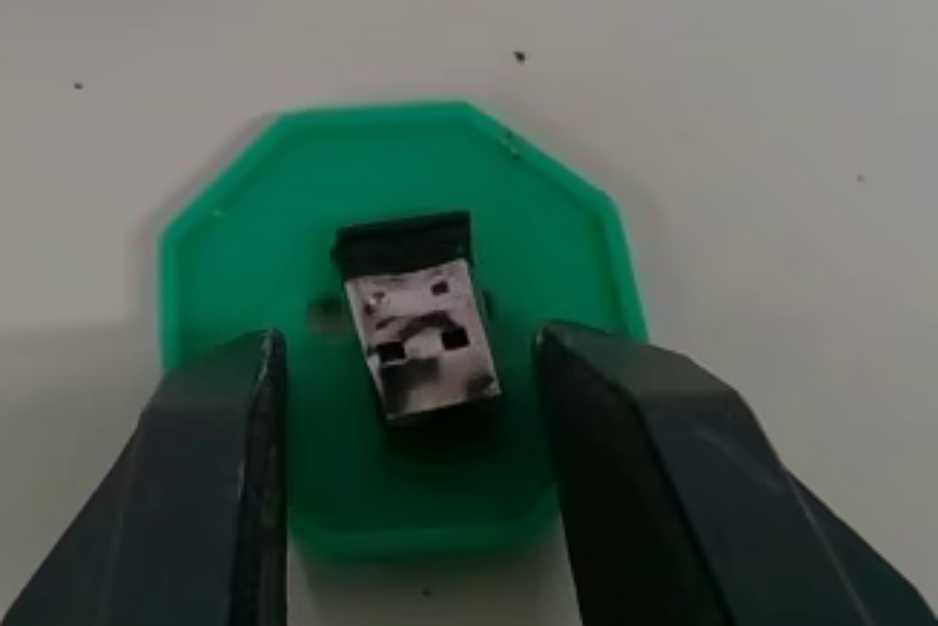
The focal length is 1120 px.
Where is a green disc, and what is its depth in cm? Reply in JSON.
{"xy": [245, 254], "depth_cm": 11.9}
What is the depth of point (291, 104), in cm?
13.0
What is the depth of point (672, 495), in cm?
6.8
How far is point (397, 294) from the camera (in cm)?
11.2
